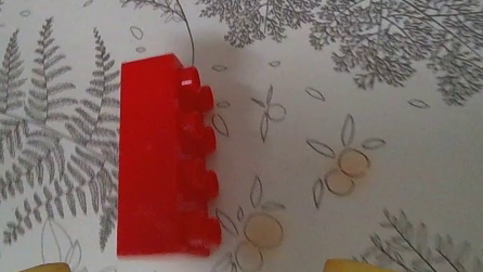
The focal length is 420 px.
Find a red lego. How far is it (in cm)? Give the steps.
Location: (169, 186)
Edges: (168, 54), (168, 254)
Size in the image = 254 − 54 = 200 px
True size ≈ 6.2 cm
Depth = focal length × true size ÷ size in the image = 420 × 6.2 ÷ 200 = 13.0 cm
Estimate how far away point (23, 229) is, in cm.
17.2
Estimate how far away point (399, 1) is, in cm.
15.2
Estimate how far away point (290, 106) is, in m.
0.152
